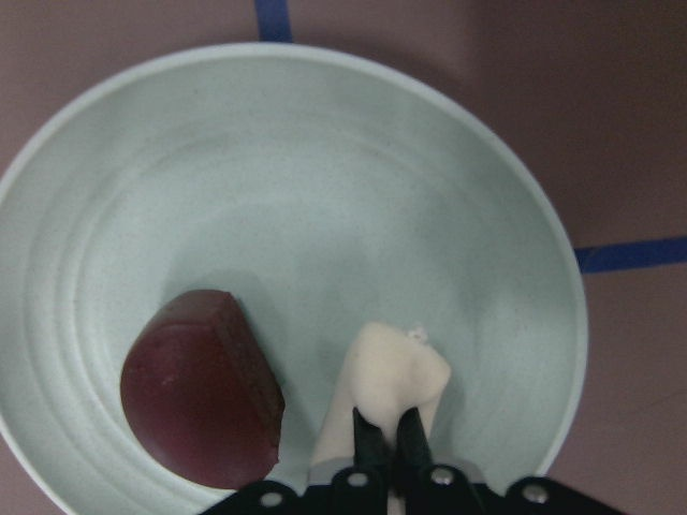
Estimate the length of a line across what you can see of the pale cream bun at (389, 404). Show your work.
Actual size ≈ 3.5 cm
Edges: (336, 386), (434, 419)
Size in pixels = √((434 − 336)² + (419 − 386)²) = 103 px
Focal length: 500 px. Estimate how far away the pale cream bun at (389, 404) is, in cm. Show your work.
Distance = focal length × actual size ÷ size in pixels = 500 × 3.5 ÷ 103 = 17.0 cm
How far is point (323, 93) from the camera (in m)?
0.143
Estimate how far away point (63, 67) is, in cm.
15.7
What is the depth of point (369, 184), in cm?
16.3
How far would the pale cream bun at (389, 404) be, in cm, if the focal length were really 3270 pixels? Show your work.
Distance = focal length × actual size ÷ size in pixels = 3270 × 3.5 ÷ 103 = 111.1 cm
